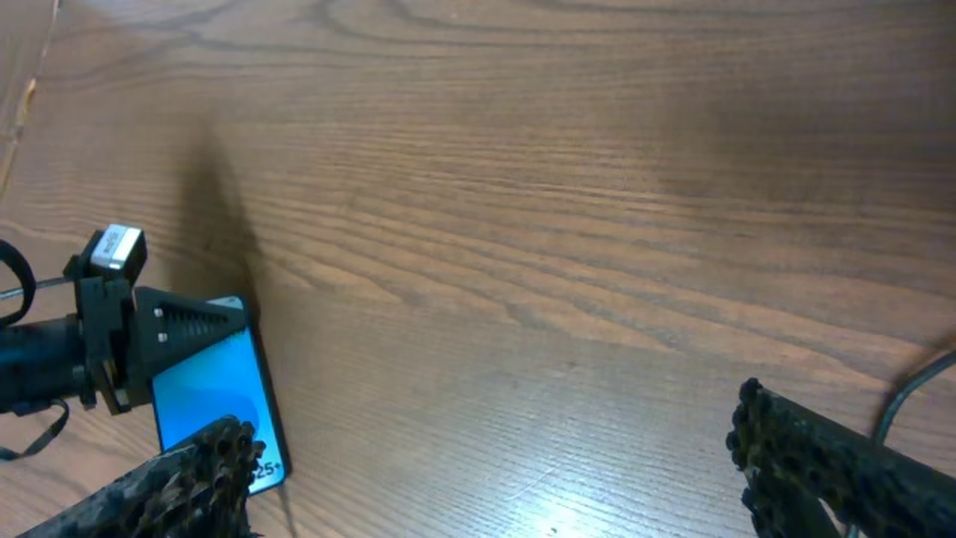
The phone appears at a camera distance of 14.0 in.
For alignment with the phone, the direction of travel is left.
